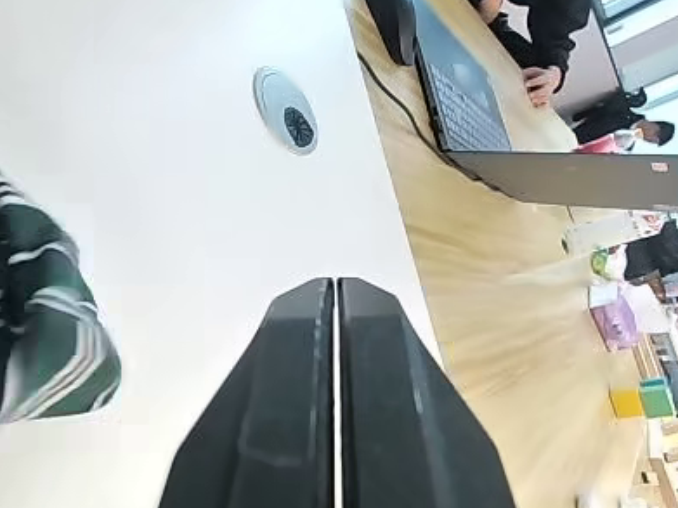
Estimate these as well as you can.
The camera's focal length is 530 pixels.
camera-nearest of the point at <309, 87> and the point at <460, 363>: The point at <309, 87>.
the point at <14, 179> camera range: 194 mm.
the point at <493, 448> → the point at <434, 384> length: 10 mm.
